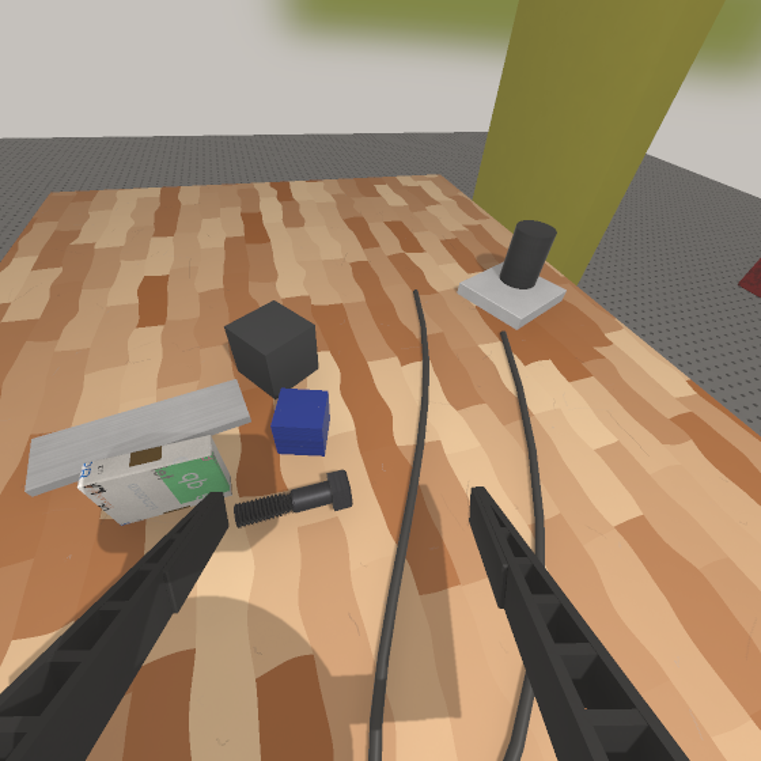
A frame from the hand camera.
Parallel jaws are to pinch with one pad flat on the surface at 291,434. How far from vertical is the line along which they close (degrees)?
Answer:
approx. 89 degrees
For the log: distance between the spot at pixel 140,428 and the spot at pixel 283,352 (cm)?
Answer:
approx. 9.2 cm
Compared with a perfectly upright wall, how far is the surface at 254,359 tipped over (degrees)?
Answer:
approx. 0 degrees
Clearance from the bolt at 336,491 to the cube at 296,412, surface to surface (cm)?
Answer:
approx. 1.6 cm
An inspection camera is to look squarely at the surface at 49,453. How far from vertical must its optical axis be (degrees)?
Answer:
approx. 0 degrees
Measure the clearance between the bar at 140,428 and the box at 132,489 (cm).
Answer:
approx. 2.4 cm
